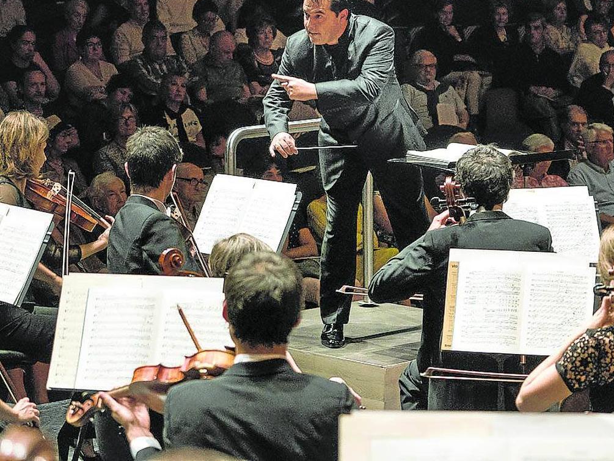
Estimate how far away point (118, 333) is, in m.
6.11
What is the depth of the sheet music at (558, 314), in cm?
654.3
